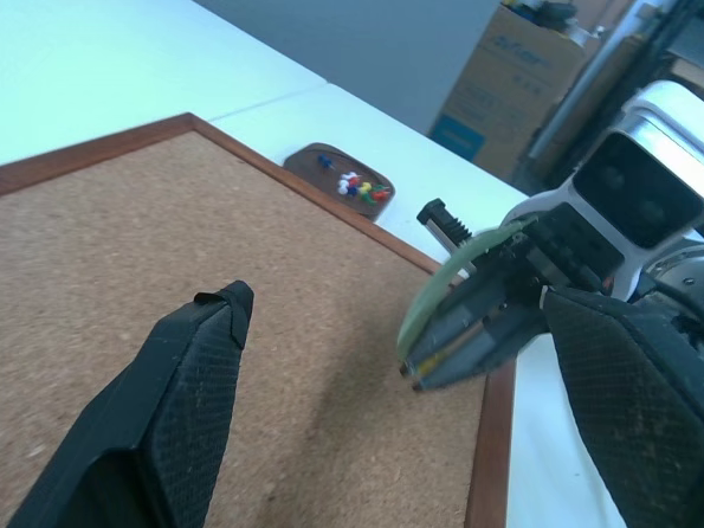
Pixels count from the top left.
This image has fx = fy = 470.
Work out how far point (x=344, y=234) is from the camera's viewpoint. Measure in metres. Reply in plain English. Roughly 0.323 metres from the viewpoint.
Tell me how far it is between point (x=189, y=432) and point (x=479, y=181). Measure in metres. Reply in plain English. ~0.577 metres
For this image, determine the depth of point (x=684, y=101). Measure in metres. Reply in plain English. 0.151 metres from the camera.
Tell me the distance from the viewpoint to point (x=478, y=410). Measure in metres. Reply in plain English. The camera is 0.248 metres from point (x=478, y=410).
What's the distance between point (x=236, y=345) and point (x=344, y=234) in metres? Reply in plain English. Straight line: 0.231 metres.
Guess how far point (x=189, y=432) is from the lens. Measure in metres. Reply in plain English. 0.070 metres from the camera.
